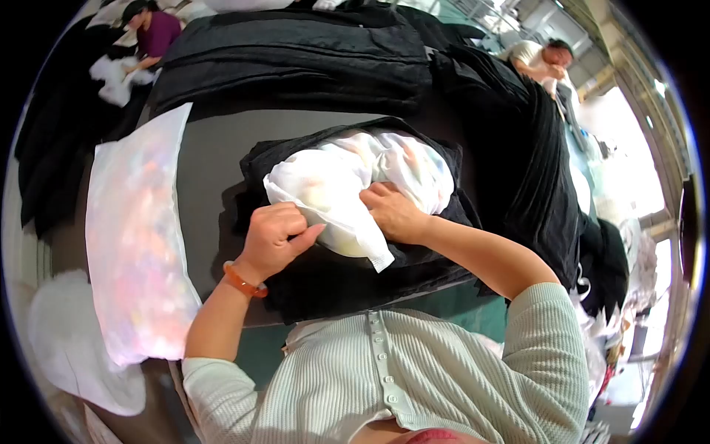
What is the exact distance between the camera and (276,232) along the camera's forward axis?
225 mm

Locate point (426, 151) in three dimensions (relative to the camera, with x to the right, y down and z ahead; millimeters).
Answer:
(140, -150, 391)

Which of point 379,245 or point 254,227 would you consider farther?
point 379,245

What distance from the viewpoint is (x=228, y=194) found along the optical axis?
1.528 ft

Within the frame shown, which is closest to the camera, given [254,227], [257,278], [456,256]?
[254,227]

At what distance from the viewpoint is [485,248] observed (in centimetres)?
28.4

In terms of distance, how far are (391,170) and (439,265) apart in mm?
267

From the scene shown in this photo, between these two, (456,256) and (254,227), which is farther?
(456,256)

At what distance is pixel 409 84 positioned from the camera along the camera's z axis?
0.60m

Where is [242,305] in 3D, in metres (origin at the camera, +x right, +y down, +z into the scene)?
(-0.144, 0.097, 0.264)

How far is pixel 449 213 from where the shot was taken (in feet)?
1.46

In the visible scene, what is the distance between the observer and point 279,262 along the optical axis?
24.5 centimetres

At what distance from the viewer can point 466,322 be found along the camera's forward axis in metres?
1.53

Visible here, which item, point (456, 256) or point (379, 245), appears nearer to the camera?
point (379, 245)

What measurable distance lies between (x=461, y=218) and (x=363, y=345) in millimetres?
344

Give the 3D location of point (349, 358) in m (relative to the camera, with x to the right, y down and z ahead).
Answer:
(-0.003, 0.164, 0.264)

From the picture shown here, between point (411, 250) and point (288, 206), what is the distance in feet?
0.99

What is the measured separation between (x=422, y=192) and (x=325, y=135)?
19.5cm

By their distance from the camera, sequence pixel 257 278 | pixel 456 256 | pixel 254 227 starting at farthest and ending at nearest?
1. pixel 456 256
2. pixel 257 278
3. pixel 254 227

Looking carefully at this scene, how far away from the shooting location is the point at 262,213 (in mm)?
237

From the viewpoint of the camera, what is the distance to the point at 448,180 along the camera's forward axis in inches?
16.26

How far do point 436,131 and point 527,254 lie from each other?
64.8 centimetres

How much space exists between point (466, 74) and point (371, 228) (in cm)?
64.7
